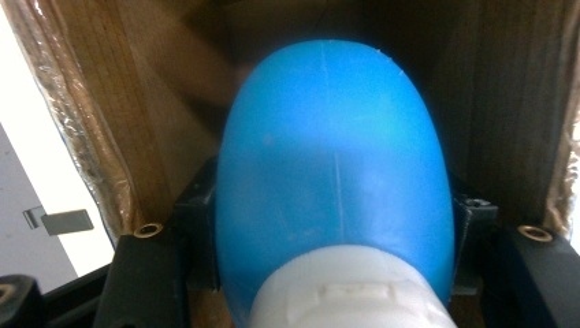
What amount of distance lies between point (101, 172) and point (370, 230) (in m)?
0.059

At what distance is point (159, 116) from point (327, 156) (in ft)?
0.179

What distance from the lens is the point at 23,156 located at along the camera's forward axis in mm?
259

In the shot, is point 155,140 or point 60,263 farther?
point 60,263

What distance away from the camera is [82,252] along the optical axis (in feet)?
0.963

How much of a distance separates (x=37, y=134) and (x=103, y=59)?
254 millimetres

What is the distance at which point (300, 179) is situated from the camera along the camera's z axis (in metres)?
0.067

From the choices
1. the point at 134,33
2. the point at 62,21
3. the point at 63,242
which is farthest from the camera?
the point at 63,242

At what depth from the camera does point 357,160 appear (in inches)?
2.62

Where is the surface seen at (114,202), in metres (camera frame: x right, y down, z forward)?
(-0.041, 0.009, 0.068)

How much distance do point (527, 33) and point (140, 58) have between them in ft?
0.322

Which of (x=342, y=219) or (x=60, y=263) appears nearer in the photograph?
(x=342, y=219)

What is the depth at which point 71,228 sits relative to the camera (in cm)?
28.3

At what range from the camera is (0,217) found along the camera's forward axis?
0.302m

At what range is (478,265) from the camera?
0.076 meters

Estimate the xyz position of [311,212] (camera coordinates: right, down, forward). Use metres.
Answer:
(0.005, 0.011, 0.066)

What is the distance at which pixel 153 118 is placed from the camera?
8.6cm

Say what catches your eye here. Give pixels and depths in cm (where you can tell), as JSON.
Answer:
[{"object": "blue bottle", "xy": [334, 164], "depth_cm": 6.6}, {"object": "white cap", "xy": [349, 290]}]
